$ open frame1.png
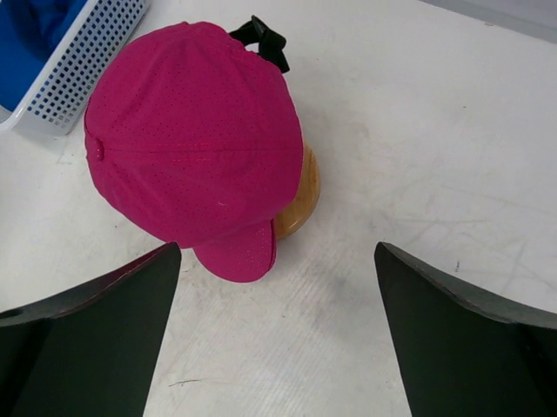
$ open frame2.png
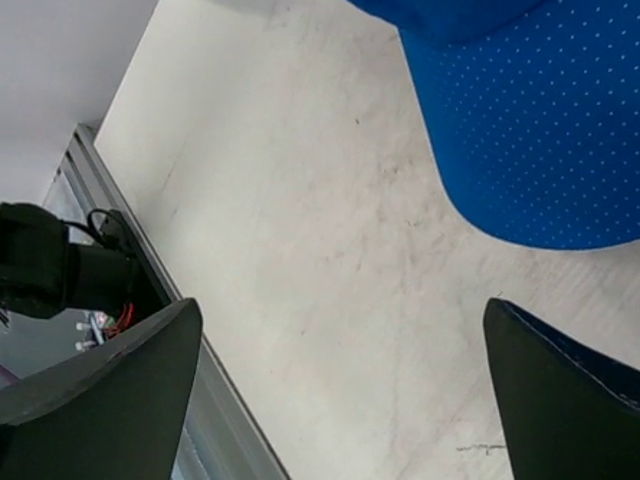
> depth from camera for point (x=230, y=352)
17.7 inches.
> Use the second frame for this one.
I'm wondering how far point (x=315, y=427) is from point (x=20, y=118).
23.6 inches.
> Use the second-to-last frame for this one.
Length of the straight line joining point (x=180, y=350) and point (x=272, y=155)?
11.9 inches.
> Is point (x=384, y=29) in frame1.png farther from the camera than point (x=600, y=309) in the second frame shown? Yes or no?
Yes.
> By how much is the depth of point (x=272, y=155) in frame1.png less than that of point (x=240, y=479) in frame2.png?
6.8 inches.
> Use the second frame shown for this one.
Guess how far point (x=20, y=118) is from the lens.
29.0 inches.
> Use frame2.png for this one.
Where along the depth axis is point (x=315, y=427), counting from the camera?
14.6 inches.
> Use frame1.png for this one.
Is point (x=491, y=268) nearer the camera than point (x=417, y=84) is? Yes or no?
Yes.
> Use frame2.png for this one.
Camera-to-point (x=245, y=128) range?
19.6 inches.
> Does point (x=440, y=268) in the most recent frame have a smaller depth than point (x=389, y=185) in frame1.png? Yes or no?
Yes.
